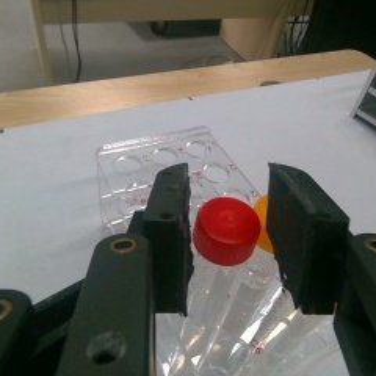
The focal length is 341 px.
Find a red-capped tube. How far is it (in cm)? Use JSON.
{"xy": [226, 231], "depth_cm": 9.0}
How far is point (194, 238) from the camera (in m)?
0.095
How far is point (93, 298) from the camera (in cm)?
5.7
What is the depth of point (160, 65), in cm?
188.8
